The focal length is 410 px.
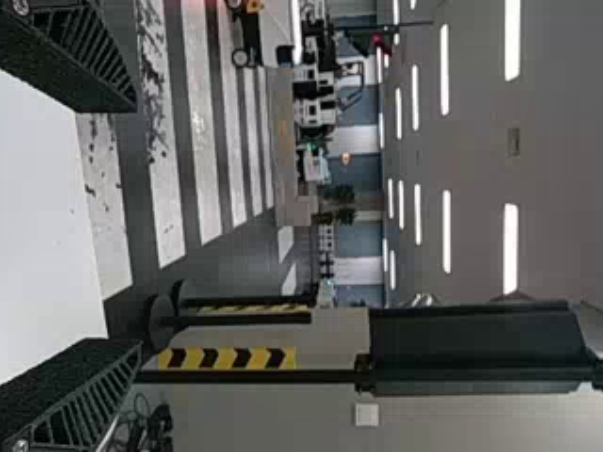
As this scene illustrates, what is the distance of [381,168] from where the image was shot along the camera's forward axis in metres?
14.367

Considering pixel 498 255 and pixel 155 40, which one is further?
pixel 498 255

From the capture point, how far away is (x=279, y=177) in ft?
22.153

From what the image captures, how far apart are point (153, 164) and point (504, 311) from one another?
6.386 feet

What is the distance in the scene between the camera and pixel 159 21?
2494mm

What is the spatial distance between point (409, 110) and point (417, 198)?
1.995m

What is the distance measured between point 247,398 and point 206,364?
29.9 cm

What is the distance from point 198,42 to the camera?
3.230 metres

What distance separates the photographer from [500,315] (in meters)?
1.468

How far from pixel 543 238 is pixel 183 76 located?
3.048 m

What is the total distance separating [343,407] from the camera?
2.228 meters

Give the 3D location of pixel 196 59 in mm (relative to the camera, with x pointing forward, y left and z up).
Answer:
(3149, 815, 1298)

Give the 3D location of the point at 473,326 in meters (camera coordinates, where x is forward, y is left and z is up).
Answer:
(1.466, -0.612, -0.359)

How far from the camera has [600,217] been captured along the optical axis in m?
2.589

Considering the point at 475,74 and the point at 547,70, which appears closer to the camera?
the point at 547,70

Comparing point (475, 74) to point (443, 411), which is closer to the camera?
point (443, 411)

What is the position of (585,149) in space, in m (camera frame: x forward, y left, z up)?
(2.727, -1.876, 0.506)

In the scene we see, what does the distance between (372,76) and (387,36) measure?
8.161m

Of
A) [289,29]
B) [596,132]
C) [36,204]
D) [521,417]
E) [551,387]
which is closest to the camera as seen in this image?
[36,204]

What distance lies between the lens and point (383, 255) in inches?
584.35

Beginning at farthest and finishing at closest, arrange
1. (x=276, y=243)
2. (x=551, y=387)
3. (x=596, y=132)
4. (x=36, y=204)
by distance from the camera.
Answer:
(x=276, y=243) > (x=596, y=132) > (x=551, y=387) > (x=36, y=204)

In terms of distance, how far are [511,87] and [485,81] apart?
748 mm

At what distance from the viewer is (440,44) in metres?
6.283
